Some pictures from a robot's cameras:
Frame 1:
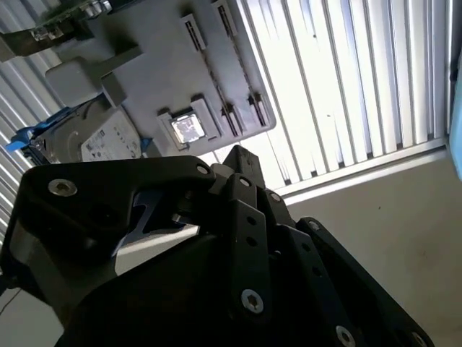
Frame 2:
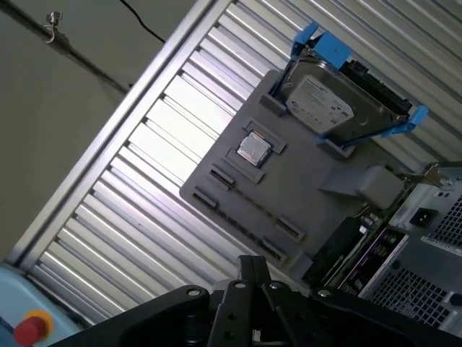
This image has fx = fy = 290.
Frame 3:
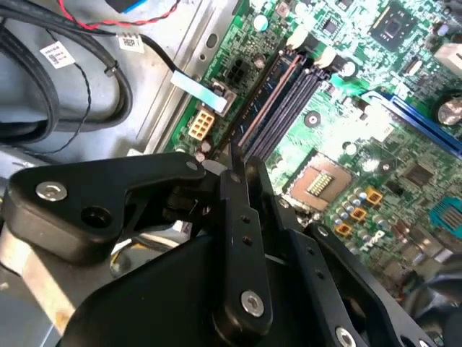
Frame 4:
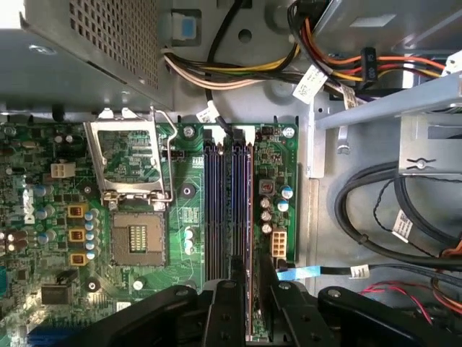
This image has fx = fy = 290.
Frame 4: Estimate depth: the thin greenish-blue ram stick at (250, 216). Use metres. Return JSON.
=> {"answer_m": 0.198}
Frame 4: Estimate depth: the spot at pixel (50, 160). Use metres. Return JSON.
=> {"answer_m": 0.211}
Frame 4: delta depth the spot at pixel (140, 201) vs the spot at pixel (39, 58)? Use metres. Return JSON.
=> {"answer_m": 0.126}
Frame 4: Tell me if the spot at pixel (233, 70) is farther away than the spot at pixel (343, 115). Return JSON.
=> {"answer": true}
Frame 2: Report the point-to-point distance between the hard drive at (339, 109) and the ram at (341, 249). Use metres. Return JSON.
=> {"answer_m": 0.146}
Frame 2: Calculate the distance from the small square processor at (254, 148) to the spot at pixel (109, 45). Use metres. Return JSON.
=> {"answer_m": 1.067}
